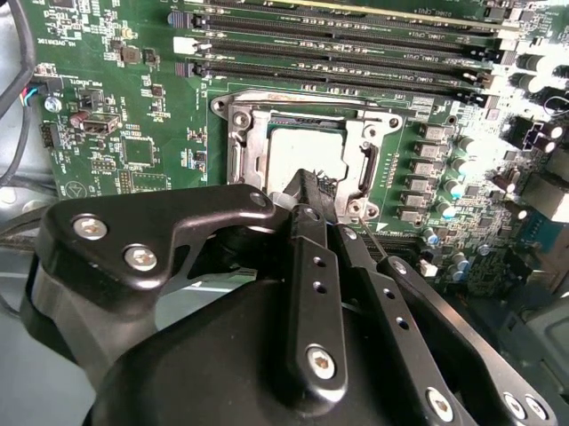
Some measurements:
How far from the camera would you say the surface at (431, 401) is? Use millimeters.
It's 63 millimeters away.
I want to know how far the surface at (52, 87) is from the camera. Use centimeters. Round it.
Roughly 18 centimeters from the viewpoint.
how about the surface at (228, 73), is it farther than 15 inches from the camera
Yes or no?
no
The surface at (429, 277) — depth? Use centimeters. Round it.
The surface at (429, 277) sits about 23 centimeters away.
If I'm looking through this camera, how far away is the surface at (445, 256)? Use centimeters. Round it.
The camera is 24 centimeters from the surface at (445, 256).
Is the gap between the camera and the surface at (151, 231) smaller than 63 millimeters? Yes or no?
no
